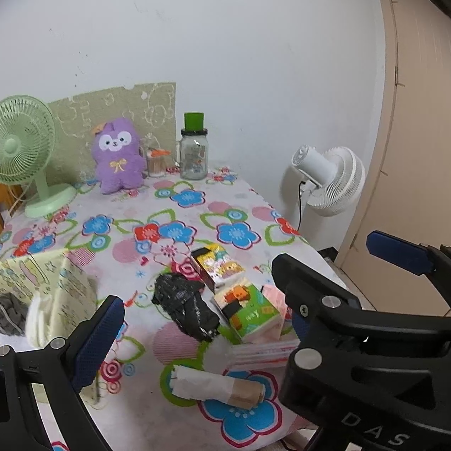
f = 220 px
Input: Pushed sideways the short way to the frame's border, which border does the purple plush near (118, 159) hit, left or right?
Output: Left.
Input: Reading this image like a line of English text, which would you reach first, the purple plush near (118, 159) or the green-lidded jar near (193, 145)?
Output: The purple plush.
